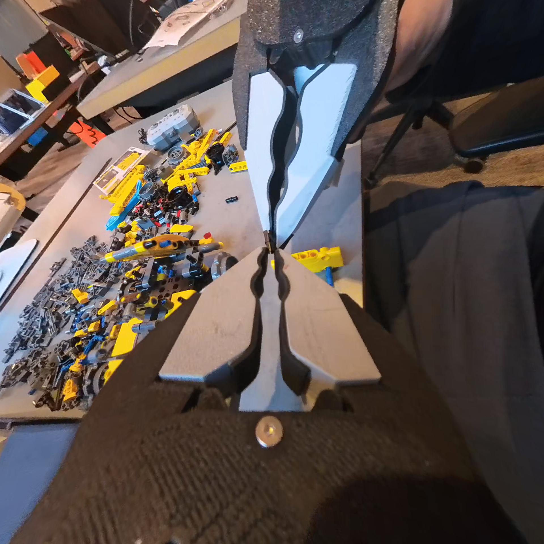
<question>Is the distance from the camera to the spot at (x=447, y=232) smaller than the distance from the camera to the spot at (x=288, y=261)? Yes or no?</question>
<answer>No</answer>
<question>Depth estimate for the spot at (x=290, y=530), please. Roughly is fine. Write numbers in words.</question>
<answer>Four centimetres</answer>
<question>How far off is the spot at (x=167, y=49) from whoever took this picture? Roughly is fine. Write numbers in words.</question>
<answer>Fifty-four centimetres</answer>
